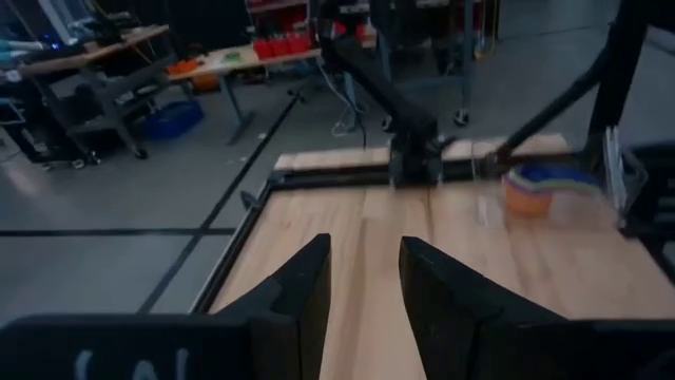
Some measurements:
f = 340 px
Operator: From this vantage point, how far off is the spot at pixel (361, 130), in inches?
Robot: About 122.8 in.
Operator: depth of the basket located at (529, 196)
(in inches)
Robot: About 24.6 in.
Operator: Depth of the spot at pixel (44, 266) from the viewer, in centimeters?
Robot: About 229.8 cm.
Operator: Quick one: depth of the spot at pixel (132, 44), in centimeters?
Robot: About 339.8 cm.
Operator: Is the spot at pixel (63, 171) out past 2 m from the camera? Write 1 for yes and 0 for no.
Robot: 1
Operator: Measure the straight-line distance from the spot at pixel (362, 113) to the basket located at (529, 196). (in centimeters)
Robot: About 285.6 cm.
